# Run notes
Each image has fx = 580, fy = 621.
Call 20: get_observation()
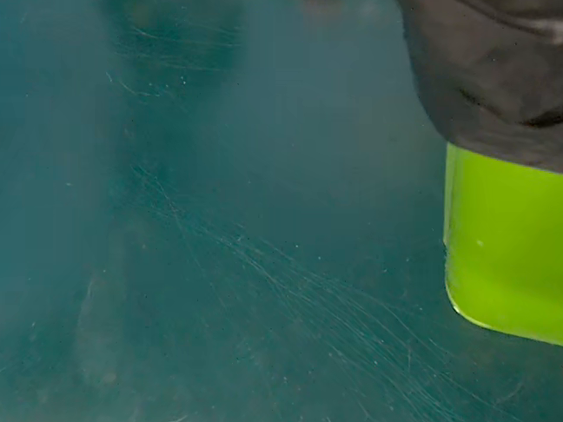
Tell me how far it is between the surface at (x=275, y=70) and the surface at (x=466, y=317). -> 8.5 in.
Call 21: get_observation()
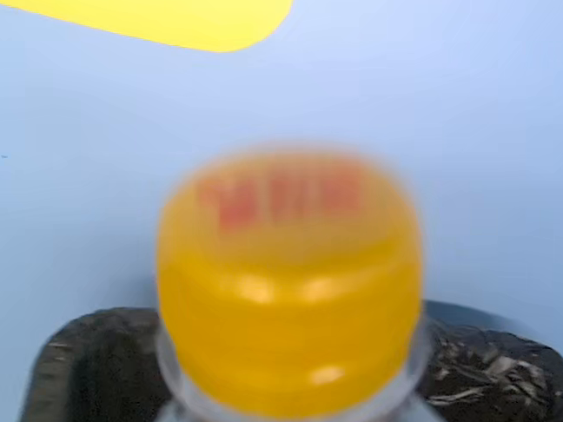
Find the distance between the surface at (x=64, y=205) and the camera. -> 14.3 in.
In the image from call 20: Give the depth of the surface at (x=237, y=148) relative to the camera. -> 17.2 in.
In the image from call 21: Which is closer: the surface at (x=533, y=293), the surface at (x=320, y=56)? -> The surface at (x=320, y=56).
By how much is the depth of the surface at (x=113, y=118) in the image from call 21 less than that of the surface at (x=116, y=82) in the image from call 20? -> 5.7 in.
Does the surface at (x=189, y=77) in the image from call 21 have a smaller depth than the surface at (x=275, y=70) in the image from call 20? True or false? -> True.
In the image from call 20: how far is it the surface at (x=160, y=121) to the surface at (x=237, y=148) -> 2.7 in.
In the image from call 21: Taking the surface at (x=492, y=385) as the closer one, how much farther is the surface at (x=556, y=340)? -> 3.0 in.
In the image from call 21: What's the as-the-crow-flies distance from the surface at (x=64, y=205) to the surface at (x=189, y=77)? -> 4.6 in.
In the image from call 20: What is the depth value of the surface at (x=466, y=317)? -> 14.4 in.
